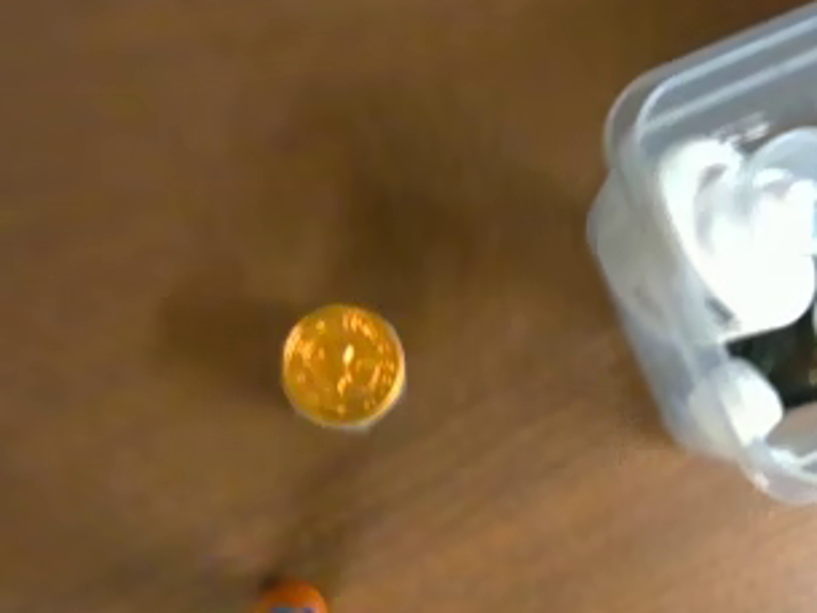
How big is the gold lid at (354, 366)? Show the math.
Physical size ≈ 3.8 cm
Opposite edges: (282, 366), (403, 366)
Apparent size = 403 − 282 = 121 px
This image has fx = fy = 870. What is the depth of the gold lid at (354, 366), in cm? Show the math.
Distance = focal length × physical size ÷ apparent size = 870 × 3.8 ÷ 121 = 27.3 cm
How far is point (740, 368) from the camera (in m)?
0.305
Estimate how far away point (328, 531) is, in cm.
33.1
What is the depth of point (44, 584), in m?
0.317
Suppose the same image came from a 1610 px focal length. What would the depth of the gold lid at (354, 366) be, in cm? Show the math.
Distance = focal length × physical size ÷ apparent size = 1610 × 3.8 ÷ 121 = 50.6 cm
